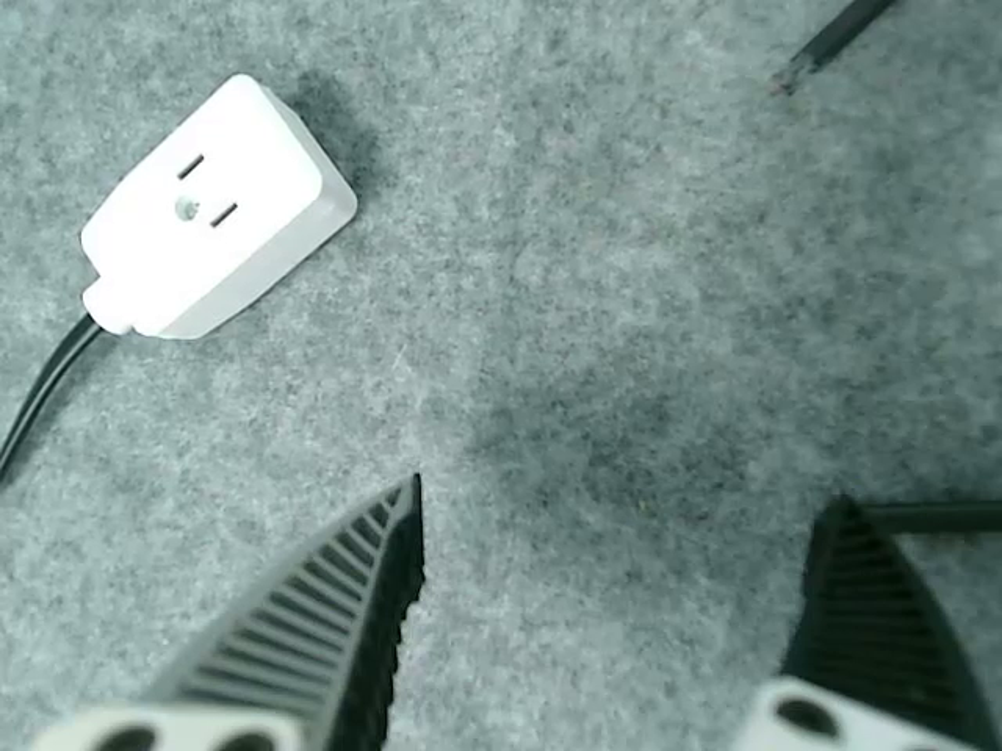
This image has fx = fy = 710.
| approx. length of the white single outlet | 48 millimetres |
